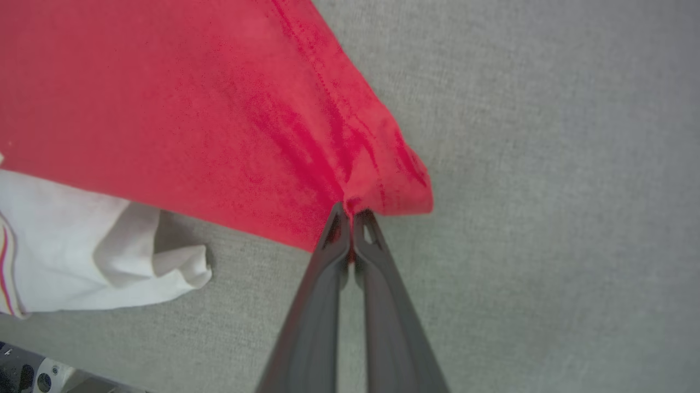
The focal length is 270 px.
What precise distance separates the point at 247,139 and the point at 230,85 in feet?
0.093

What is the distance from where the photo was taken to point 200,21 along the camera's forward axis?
0.129 meters

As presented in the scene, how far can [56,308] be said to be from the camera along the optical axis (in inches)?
5.08

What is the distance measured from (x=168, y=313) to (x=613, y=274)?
0.233 metres

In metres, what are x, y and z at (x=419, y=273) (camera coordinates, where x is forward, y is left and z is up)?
(0.132, -0.035, -0.040)

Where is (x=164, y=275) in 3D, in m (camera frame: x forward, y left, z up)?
(0.118, 0.083, -0.038)

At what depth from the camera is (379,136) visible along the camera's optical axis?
0.123m

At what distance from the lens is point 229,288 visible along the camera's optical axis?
0.444 ft

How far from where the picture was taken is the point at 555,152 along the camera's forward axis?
0.432 feet

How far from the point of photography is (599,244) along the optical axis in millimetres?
131

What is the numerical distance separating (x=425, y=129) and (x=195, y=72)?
117 millimetres

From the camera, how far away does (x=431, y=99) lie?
13.2 centimetres

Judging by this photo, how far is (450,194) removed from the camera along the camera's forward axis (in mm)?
131

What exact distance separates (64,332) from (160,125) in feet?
0.427

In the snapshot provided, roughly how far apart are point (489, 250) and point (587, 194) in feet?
0.191

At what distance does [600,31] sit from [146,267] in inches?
9.98

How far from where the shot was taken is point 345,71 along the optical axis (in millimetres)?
129

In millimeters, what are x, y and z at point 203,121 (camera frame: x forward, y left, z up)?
(130, 71, 35)
